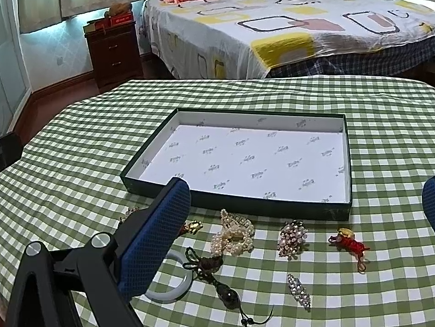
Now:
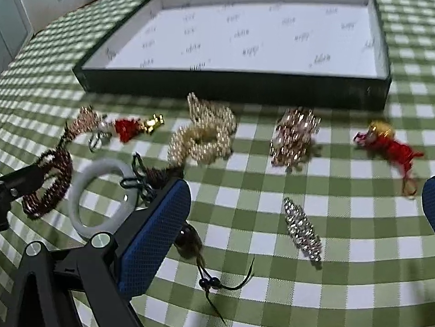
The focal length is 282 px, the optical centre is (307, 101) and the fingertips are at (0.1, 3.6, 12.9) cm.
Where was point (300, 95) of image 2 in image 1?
[294, 212]
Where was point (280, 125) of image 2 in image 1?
[283, 232]
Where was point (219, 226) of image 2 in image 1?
[250, 291]
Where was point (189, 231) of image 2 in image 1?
[233, 294]
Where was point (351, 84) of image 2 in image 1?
[326, 207]
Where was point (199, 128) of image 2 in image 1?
[230, 232]
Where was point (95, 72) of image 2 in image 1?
[139, 182]
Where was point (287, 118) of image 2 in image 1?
[287, 227]
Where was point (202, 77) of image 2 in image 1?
[230, 200]
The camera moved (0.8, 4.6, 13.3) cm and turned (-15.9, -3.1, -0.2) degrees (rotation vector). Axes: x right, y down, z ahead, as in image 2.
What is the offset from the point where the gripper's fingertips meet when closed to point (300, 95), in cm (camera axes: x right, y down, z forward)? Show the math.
Match in image 1: (294, 212)
Lens distortion: too large to triangulate
Depth: about 21.9 cm
Right of the camera = (x - centre x) * depth / focal length = (300 - 307) * 21.9 / 282 = -0.5 cm
Down from the camera = (y - centre y) * depth / focal length = (95 - 101) * 21.9 / 282 = -0.5 cm
From the fingertips = (right, down, depth) - fingertips = (-0.5, -0.5, 21.9) - (0.1, 3.6, 12.9) = (-0.6, -4.1, 9.0) cm
Would closing now pinch that exact spot? no
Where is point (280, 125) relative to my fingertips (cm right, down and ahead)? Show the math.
Match in image 1: (283, 232)
Lens distortion: too large to triangulate
Depth: about 20.6 cm
Right of the camera = (x - centre x) * depth / focal length = (280 - 307) * 20.6 / 282 = -2.0 cm
Down from the camera = (y - centre y) * depth / focal length = (125 - 101) * 20.6 / 282 = 1.8 cm
From the fingertips = (right, down, depth) - fingertips = (-2.0, 1.8, 20.6) - (0.1, 3.6, 12.9) = (-2.1, -1.8, 7.7) cm
Would closing now pinch that exact spot? no
